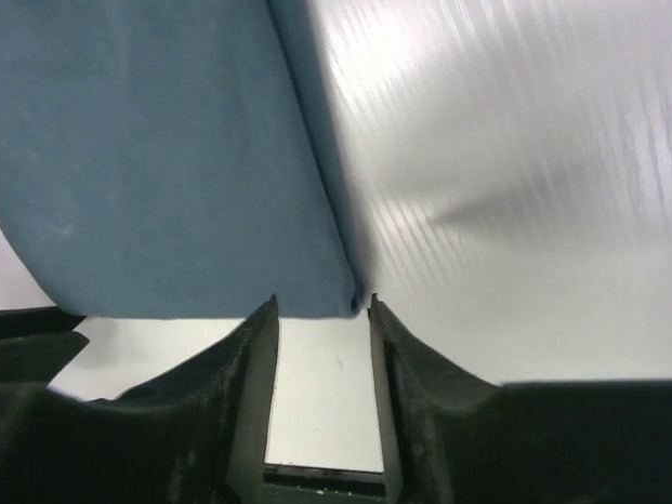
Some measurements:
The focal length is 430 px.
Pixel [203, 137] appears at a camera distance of 7.5 inches.
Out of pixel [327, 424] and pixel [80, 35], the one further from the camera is pixel [327, 424].
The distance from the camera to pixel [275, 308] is 5.5 inches.
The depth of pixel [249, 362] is 3.8 inches.
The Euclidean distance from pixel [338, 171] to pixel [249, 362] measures 4.0 inches.
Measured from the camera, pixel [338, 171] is 7.0 inches away.
